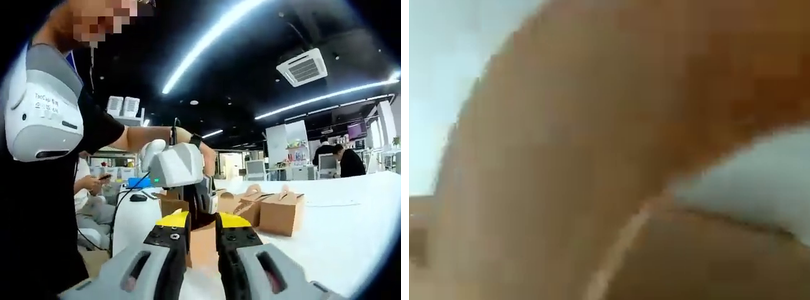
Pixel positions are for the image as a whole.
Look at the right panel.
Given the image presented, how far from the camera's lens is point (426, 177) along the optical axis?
0.625 ft

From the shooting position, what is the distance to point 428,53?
208mm

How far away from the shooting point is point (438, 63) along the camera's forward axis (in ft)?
0.662

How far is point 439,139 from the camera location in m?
0.190

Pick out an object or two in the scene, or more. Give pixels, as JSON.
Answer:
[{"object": "brown paper box", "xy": [783, 111]}]

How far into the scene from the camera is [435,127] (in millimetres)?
193

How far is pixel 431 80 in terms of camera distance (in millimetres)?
201

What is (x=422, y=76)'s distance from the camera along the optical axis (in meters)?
0.206

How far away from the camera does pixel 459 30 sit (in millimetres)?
200

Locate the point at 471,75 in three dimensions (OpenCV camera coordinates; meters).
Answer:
(-0.096, -0.053, 0.189)
